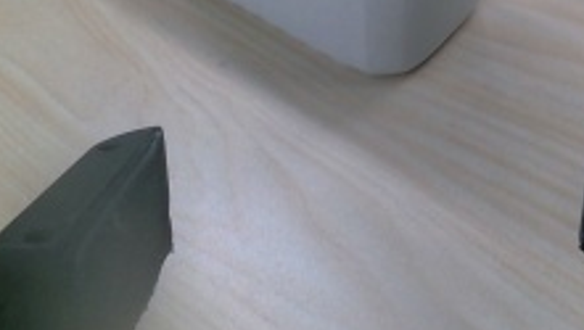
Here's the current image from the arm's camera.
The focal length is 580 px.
The spot at <368, 241> is how far from the camera (inches)? Answer in a sentence.
Answer: That's 6.6 in.
Quick one: the spot at <104, 114> nearer the lens than the spot at <458, 260>?
Answer: no
How far is it from the spot at <506, 170> over to the spot at <447, 315> (inches)? Tell me briefly.
Answer: Best guess: 2.0 in.
Estimate the distance between the camera and the spot at <487, 231>. Measure in inches. Tell me briefly.
Answer: 6.5 in.
